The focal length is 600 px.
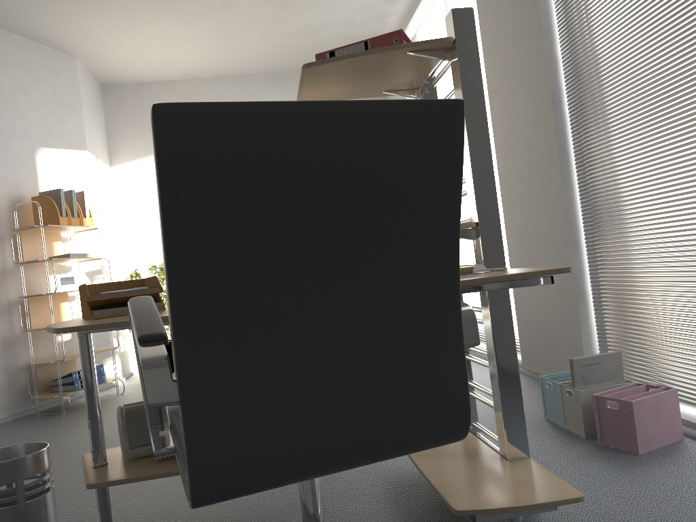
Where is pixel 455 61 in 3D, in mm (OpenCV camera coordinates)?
(342, -633, 1914)

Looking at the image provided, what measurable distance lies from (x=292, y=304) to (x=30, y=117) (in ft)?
15.9

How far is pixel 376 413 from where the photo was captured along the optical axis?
0.99 meters

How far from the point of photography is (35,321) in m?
4.61

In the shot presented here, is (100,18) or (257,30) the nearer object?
(100,18)

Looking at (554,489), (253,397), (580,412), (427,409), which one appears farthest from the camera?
(580,412)

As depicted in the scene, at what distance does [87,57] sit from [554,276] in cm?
457

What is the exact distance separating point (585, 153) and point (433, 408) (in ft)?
7.59

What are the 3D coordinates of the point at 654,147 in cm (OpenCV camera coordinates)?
(124, -46, 243)

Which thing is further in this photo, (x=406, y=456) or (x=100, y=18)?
(x=100, y=18)

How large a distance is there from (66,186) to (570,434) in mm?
4482

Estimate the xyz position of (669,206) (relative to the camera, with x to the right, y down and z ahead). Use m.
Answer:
(1.27, -0.22, 2.38)

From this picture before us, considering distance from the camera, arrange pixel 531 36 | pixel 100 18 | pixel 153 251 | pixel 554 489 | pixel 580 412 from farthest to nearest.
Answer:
pixel 153 251 → pixel 100 18 → pixel 531 36 → pixel 580 412 → pixel 554 489

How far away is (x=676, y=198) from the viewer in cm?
234

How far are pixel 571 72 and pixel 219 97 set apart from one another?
431 cm

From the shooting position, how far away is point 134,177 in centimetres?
627

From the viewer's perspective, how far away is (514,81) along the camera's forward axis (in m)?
3.47

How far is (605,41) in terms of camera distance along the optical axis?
8.76 ft

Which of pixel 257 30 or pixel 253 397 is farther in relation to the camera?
pixel 257 30

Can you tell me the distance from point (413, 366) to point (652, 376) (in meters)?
2.04

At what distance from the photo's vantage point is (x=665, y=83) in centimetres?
232

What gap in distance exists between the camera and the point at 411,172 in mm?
961

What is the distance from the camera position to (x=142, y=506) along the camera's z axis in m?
2.26
